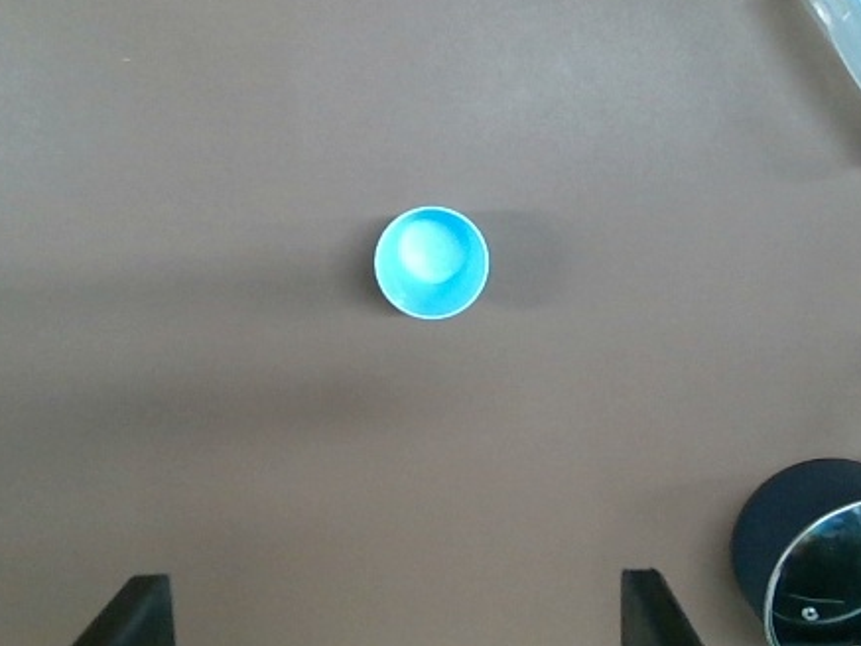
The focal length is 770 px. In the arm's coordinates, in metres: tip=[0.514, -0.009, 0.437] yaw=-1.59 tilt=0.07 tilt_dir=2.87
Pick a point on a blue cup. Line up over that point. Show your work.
Blue cup: at (430, 253)
Going straight down, the gripper lands at: (440, 278)
Offset right in the picture: about -0.007 m
Offset up in the picture: about 0.020 m
Picture right, in the arm's axes = (cos(yaw), sin(yaw)) = (cos(-1.59), sin(-1.59)) = (-0.019, -1.000)
Picture up, in the arm's axes = (-sin(yaw), cos(yaw)) = (1.000, -0.019)
Move = offset right * picture right + offset up * picture up = -0.007 * (-0.019, -1.000) + 0.020 * (1.000, -0.019) = (0.020, 0.007) m
Target = tip + move = (0.514, -0.009) + (0.020, 0.007) = (0.534, -0.002) m
Length of the move = sqrt(0.020^2 + 0.007^2) = 0.021 m
Lined up to begin with (within 0.02 m)? 0.021 >= 0.02, so no
